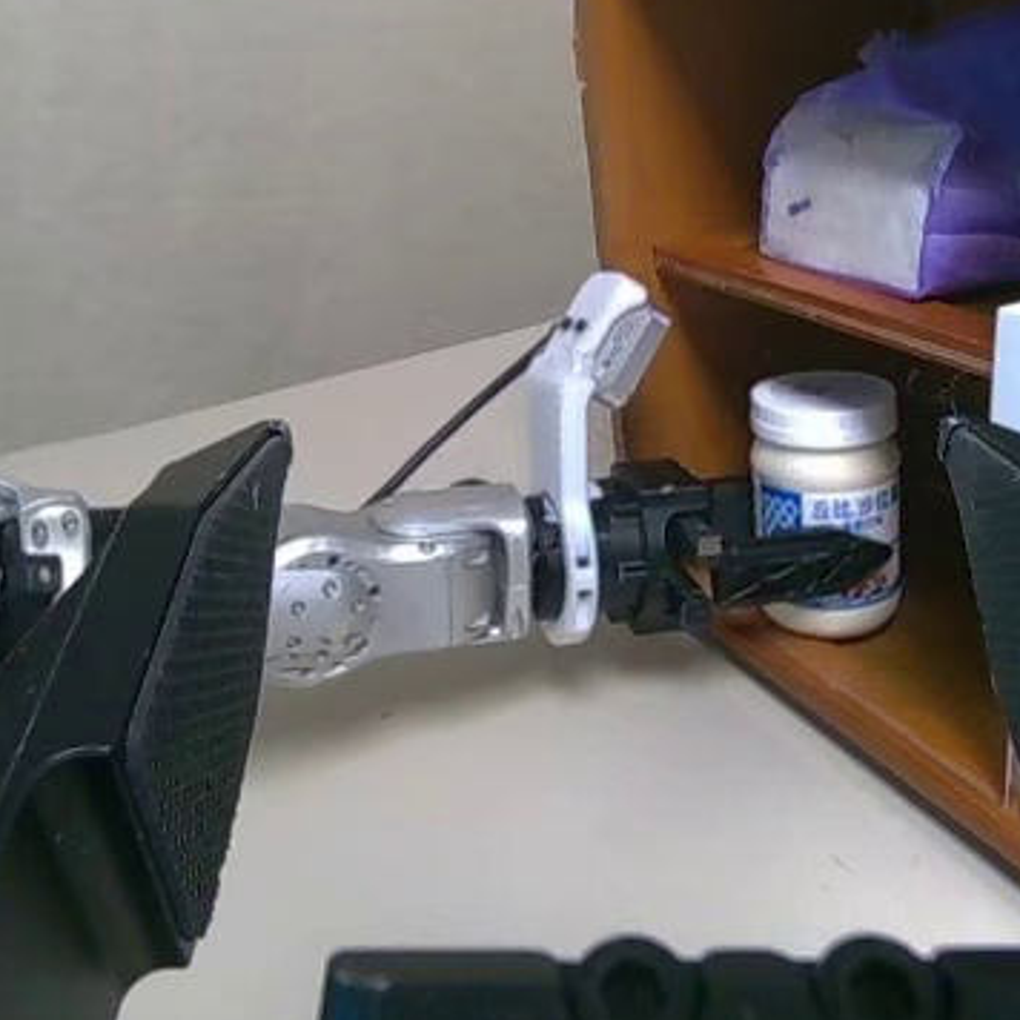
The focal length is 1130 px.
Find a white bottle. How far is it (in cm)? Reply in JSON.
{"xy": [823, 425], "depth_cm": 38.7}
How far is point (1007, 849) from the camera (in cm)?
33.0
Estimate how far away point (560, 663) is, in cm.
45.8
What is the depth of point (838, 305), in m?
0.358
